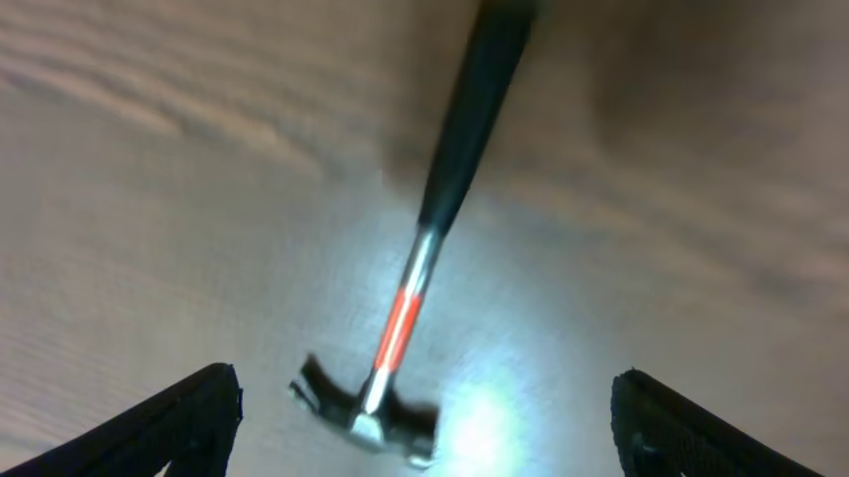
Before grasping the hammer at (x=385, y=425), does the gripper need to go left?
Answer:
Yes
